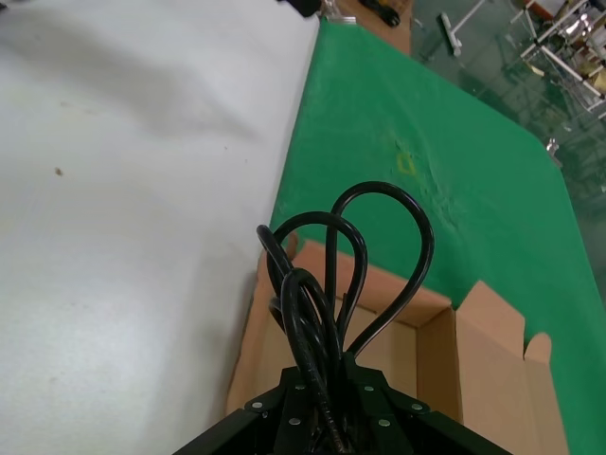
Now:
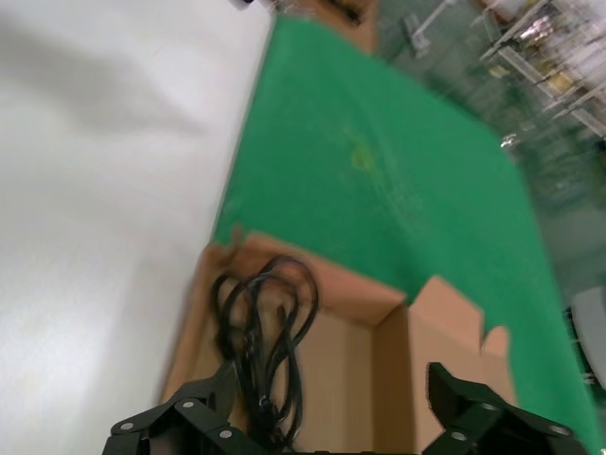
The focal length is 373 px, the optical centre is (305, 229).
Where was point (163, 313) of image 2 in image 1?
[224, 308]
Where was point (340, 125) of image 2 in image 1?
[385, 129]
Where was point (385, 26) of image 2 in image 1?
[421, 23]
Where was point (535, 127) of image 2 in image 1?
[578, 127]
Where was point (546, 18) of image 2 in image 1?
[595, 11]
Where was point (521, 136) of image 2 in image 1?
[562, 137]
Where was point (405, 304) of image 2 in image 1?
[452, 308]
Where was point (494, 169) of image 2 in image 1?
[538, 173]
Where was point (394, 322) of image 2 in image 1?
[440, 324]
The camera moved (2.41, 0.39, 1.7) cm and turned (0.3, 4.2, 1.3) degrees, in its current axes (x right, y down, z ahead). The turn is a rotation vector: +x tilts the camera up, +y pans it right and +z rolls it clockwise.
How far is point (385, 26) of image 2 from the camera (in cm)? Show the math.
In image 1: (421, 23)
Lens distortion: small
Corrected for the turn = (421, 23) rotated by (-0.3, -4.2, -1.3) degrees = (387, 27)
Parallax in x = 387 - 385 = 2 px, too small to triangulate
Depth ≈ 300.2 cm
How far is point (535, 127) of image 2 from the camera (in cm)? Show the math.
In image 1: (578, 127)
Lens distortion: small
Corrected for the turn = (578, 127) rotated by (-0.3, -4.2, -1.3) degrees = (536, 128)
Parallax in x = 536 - 535 = 1 px, too small to triangulate
Depth ≈ 349.7 cm
